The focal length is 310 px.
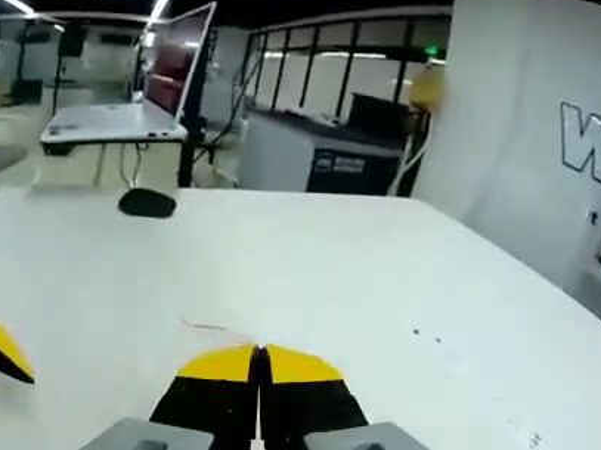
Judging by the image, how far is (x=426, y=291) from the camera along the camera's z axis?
19.26 inches

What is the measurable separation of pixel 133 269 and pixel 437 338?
40.8 cm

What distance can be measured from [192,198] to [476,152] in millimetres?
2369

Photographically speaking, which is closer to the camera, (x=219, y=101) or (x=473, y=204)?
(x=473, y=204)

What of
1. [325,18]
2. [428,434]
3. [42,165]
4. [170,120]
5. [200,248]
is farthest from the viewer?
[325,18]

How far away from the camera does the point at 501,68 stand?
1.891 metres

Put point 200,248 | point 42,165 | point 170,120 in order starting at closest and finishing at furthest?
point 200,248 → point 170,120 → point 42,165

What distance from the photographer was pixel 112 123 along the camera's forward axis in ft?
1.640

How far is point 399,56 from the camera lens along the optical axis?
3.391 meters

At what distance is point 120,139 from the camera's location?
454 mm

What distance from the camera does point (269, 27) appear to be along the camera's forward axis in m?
4.918

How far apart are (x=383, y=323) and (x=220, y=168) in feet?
10.302

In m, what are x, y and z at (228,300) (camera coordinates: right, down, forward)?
(-0.082, 0.089, 0.350)

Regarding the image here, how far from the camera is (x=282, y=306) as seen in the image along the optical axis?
0.369 m

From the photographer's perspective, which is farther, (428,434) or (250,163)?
(250,163)

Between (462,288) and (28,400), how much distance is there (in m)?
0.643

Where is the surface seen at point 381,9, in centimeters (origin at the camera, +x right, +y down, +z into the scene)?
(118.8, -275.0, 326.2)

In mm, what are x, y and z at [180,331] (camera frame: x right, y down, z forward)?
(-117, 110, 284)

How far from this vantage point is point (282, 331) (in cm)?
32.9

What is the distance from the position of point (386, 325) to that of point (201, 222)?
33.7 centimetres

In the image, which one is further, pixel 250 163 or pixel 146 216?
pixel 250 163

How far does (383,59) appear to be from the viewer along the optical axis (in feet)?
11.813

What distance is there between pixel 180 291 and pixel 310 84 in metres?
4.907
